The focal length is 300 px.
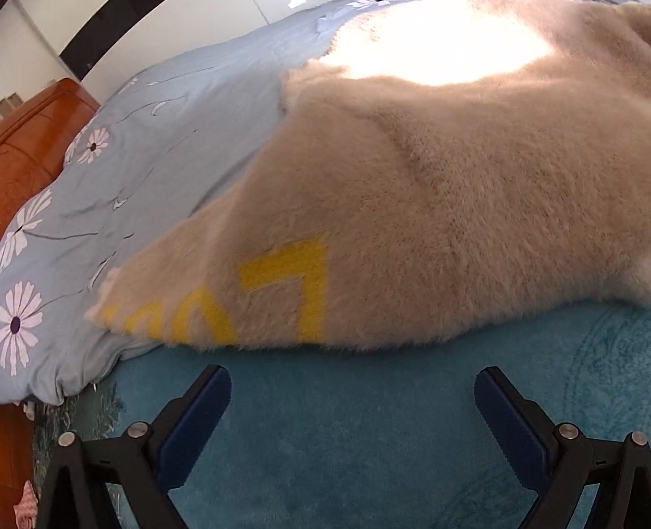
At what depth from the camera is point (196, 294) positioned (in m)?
0.169

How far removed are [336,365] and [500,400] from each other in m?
0.087

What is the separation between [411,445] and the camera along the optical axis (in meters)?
0.111

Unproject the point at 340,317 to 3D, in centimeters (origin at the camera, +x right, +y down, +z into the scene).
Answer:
(0.7, 2.4, 13.2)

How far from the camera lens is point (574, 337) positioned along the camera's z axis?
0.325 ft

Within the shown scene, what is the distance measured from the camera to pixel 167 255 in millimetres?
202

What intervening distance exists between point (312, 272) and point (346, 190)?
3.9 centimetres

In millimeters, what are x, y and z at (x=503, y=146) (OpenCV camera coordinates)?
(73, -50, 101)

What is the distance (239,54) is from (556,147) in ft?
3.459

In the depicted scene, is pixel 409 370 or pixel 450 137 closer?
pixel 450 137

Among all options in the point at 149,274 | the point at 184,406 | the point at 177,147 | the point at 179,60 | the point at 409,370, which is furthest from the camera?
the point at 179,60

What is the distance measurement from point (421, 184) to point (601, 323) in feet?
0.367

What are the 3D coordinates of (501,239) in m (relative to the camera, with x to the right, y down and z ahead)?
(0.069, -0.011, 0.103)

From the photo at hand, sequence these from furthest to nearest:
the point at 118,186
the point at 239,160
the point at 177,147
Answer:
1. the point at 118,186
2. the point at 177,147
3. the point at 239,160

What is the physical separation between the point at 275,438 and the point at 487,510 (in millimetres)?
114

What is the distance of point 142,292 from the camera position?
203 millimetres

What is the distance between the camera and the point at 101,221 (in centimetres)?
49.4

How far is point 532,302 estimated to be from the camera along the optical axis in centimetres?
10.5

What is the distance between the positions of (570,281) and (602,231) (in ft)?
0.088

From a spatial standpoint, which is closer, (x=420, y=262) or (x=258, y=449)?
(x=420, y=262)

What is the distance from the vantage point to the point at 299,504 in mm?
114

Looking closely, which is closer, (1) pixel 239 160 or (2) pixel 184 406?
(2) pixel 184 406

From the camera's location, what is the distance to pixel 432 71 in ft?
0.596
